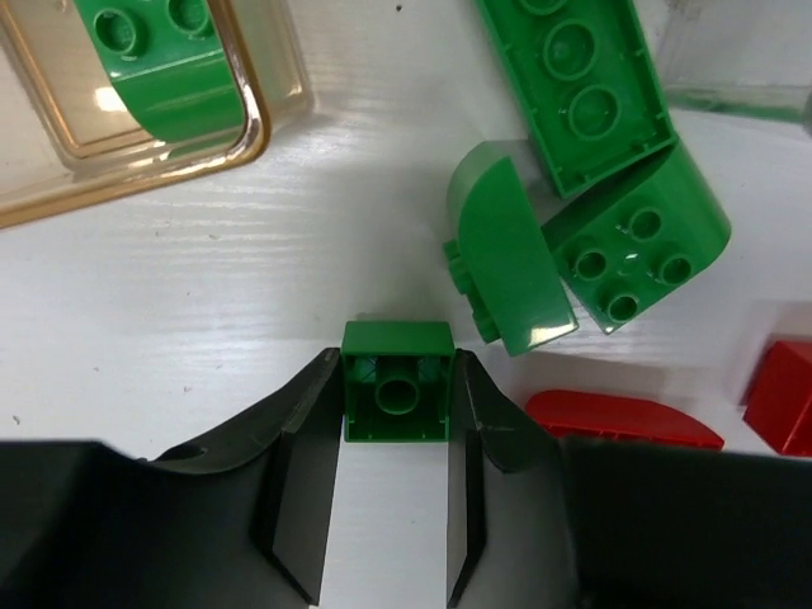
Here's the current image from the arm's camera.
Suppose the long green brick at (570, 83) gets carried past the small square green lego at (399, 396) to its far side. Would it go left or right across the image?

left

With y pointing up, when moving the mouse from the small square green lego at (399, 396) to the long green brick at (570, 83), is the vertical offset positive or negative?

positive

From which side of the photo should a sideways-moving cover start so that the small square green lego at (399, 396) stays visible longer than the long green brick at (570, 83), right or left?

right

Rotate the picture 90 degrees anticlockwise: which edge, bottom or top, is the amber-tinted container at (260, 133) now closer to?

bottom

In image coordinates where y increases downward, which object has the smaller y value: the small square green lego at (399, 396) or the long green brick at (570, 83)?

the long green brick

